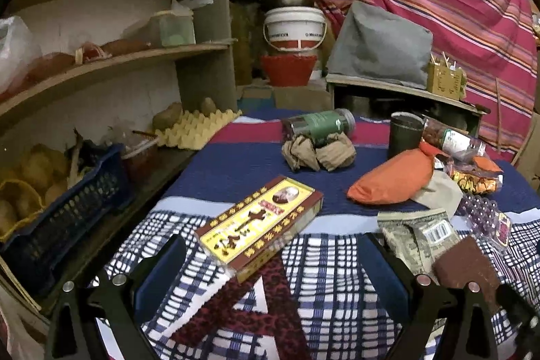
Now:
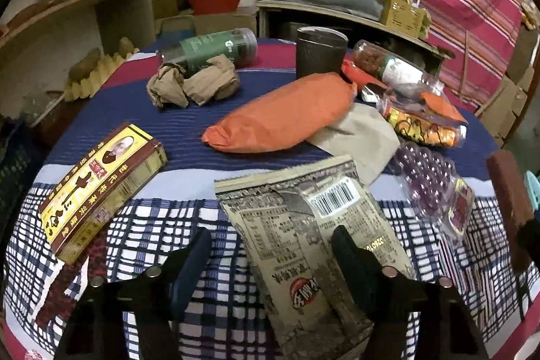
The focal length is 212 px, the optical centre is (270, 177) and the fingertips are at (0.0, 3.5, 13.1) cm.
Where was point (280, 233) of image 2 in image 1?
[409, 249]
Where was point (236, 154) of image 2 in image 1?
[373, 205]
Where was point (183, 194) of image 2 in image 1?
[343, 230]
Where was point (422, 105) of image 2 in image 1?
[472, 166]
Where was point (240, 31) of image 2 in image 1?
[342, 112]
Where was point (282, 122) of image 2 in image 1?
[396, 184]
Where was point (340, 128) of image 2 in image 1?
[428, 188]
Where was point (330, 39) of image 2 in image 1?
[415, 124]
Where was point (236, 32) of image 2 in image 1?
[340, 112]
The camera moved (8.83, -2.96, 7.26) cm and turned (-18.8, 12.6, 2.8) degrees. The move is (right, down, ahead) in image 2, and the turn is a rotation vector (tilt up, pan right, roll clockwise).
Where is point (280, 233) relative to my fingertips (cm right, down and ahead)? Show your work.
Same point in image 1: (409, 249)
Lens distortion: too large to triangulate
Depth by eye ≈ 11.1 cm
Right of the camera = (x − centre x) × depth ÷ focal length = (280 − 270) × 11.1 ÷ 212 = 0.5 cm
Down from the camera = (y − centre y) × depth ÷ focal length = (233 − 177) × 11.1 ÷ 212 = 2.9 cm
Offset = (right, down, depth) − fingertips = (0.5, 2.9, 11.1) − (0.0, 3.5, 13.1) = (0.5, -0.6, -2.0) cm
Between the fingers? yes
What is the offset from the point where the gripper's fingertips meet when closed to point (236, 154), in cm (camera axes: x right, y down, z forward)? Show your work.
Same point in image 1: (373, 205)
Lens distortion: too large to triangulate
Depth by eye ≈ 16.3 cm
Right of the camera = (x − centre x) × depth ÷ focal length = (236 − 270) × 16.3 ÷ 212 = -2.6 cm
Down from the camera = (y − centre y) × depth ÷ focal length = (154 − 177) × 16.3 ÷ 212 = -1.8 cm
Offset = (right, down, depth) − fingertips = (-2.6, -1.8, 16.3) − (0.0, 3.5, 13.1) = (-2.6, -5.3, 3.2) cm
Between the fingers? no
